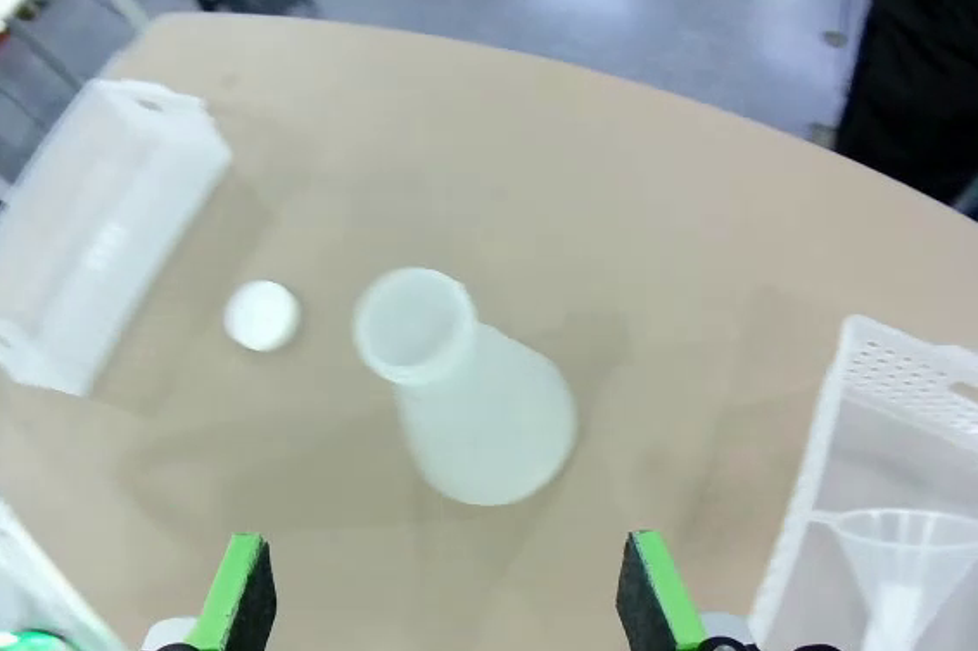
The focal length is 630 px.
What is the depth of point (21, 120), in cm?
240.4
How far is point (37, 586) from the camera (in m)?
0.635
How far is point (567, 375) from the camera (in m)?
0.393
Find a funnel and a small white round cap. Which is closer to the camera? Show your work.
Funnel: pixel (911, 556), depth ≈ 28.9 cm
Small white round cap: pixel (261, 313), depth ≈ 46.8 cm
Compare the depths: 28.9 < 46.8
Answer: funnel
